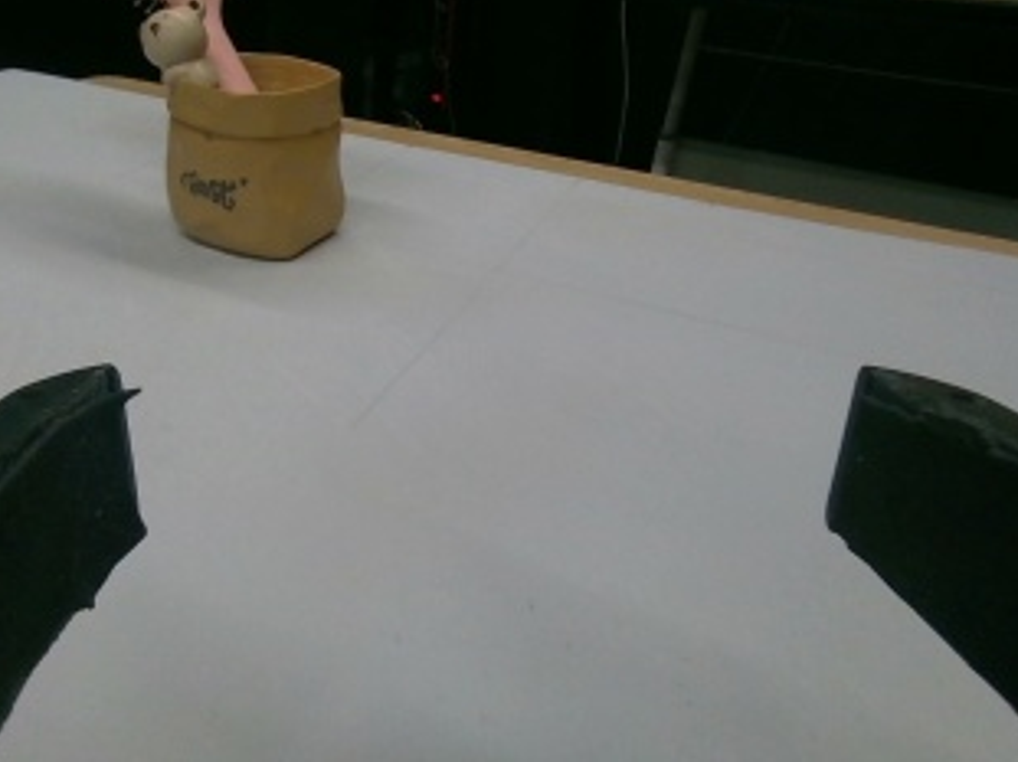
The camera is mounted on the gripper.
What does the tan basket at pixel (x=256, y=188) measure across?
~7.7cm
